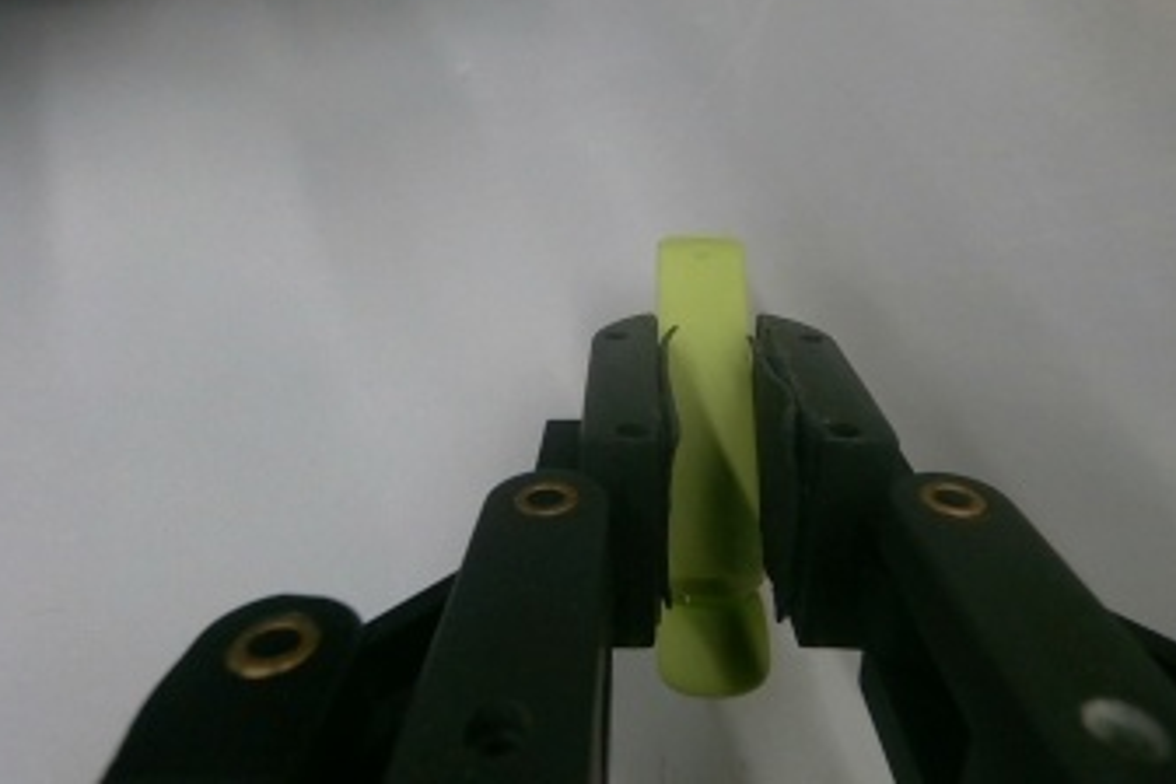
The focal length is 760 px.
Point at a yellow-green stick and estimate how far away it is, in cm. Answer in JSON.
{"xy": [708, 453], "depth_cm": 9.5}
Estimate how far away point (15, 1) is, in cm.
18.9
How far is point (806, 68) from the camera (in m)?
0.167
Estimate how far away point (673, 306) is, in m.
0.108
